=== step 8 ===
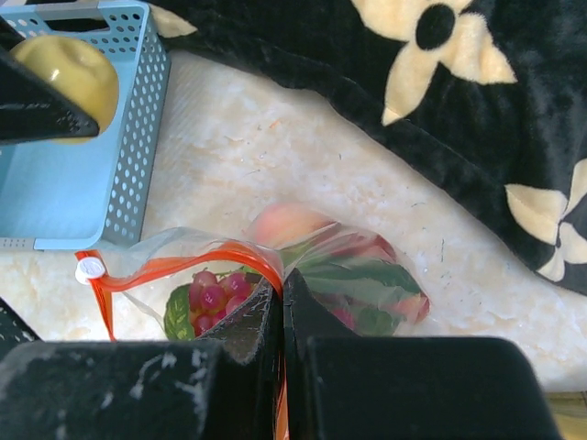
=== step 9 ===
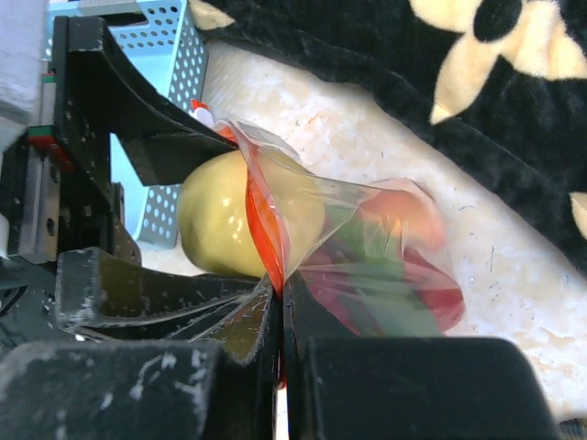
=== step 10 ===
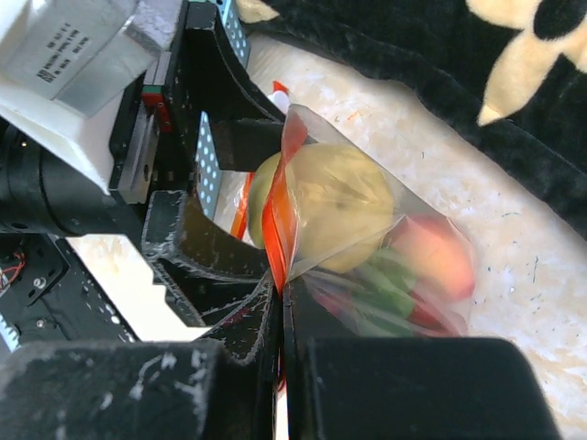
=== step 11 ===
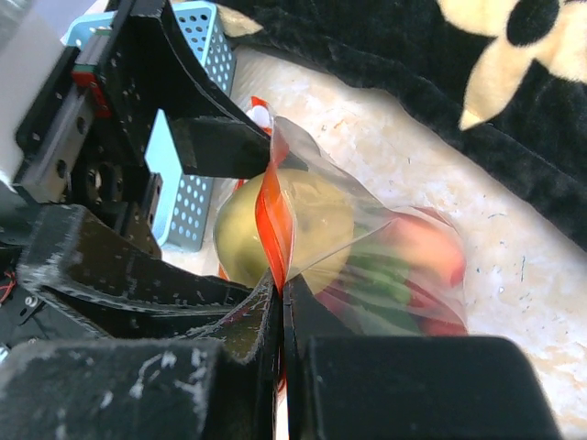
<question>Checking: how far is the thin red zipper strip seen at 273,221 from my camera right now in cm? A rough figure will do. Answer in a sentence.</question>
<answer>Along the camera's viewing axis, the thin red zipper strip seen at 273,221 is 14 centimeters out.</answer>
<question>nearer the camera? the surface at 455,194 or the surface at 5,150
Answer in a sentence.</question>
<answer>Of the surface at 455,194 and the surface at 5,150, the one in front from the camera's view is the surface at 5,150.</answer>
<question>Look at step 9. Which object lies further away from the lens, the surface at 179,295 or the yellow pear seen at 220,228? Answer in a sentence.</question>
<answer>Depth comparison of the surface at 179,295 and the yellow pear seen at 220,228: the farther is the yellow pear seen at 220,228.</answer>
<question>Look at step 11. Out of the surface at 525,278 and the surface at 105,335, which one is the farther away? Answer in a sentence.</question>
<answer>Out of the surface at 525,278 and the surface at 105,335, the one further from the camera is the surface at 525,278.</answer>
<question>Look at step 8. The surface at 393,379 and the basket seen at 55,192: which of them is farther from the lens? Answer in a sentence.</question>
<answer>Of the surface at 393,379 and the basket seen at 55,192, the one with the larger depth is the basket seen at 55,192.</answer>
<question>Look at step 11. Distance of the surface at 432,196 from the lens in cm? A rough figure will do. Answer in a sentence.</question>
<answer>The surface at 432,196 has a depth from the camera of 37 centimeters.</answer>
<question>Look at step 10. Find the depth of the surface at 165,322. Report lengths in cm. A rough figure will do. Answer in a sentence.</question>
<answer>The estimated depth of the surface at 165,322 from the camera is 40 centimeters.</answer>
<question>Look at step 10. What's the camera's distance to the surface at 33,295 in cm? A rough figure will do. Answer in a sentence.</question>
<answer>The camera sees the surface at 33,295 at a depth of 44 centimeters.</answer>
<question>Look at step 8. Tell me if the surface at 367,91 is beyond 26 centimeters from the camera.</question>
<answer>yes</answer>
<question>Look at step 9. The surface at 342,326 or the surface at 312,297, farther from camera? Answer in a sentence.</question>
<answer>Between the surface at 342,326 and the surface at 312,297, the one lying at greater depth is the surface at 312,297.</answer>
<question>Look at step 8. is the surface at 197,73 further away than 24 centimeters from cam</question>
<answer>yes</answer>
